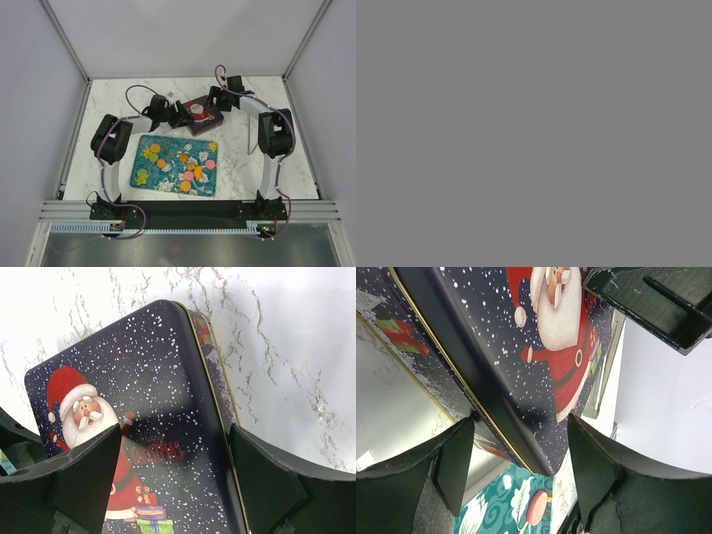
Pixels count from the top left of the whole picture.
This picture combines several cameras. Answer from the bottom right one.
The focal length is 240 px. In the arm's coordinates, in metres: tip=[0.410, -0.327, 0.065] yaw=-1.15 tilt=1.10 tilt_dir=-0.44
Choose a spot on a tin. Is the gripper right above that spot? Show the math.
Tin: at (365, 317)
Spot straight below the gripper: (519, 421)
Error right in the image ≈ -0.061 m
Error up in the image ≈ 0.062 m
Image right, in the arm's axes = (cos(yaw), sin(yaw)) = (cos(-1.15), sin(-1.15)) = (0.408, -0.913)
Image up, in the arm's axes = (-sin(yaw), cos(yaw)) = (0.913, 0.408)
Move = error right * image right + error up * image up = -0.061 * (0.408, -0.913) + 0.062 * (0.913, 0.408) = (0.032, 0.081) m
New position = tip + move = (0.410, -0.327) + (0.032, 0.081) = (0.442, -0.246) m
Distance to move = sqrt(0.032^2 + 0.081^2) = 0.087 m
Lined up (within 0.02 m)? 0.087 >= 0.02, so no
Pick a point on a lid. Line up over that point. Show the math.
Lid: at (505, 323)
Spot straight below the gripper: (519, 421)
Error right in the image ≈ -0.033 m
Error up in the image ≈ 0.059 m
Image right, in the arm's axes = (cos(yaw), sin(yaw)) = (cos(-1.15), sin(-1.15)) = (0.408, -0.913)
Image up, in the arm's axes = (-sin(yaw), cos(yaw)) = (0.913, 0.408)
Move = error right * image right + error up * image up = -0.033 * (0.408, -0.913) + 0.059 * (0.913, 0.408) = (0.040, 0.054) m
New position = tip + move = (0.410, -0.327) + (0.040, 0.054) = (0.450, -0.273) m
Distance to move = sqrt(0.040^2 + 0.054^2) = 0.067 m
Lined up to begin with (within 0.02 m)? 0.067 >= 0.02, so no
